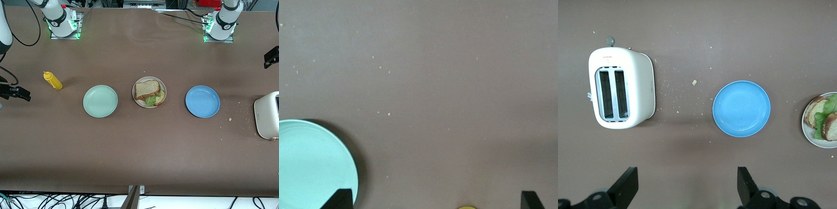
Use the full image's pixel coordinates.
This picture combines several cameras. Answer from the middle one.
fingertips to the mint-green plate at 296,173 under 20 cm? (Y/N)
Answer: N.
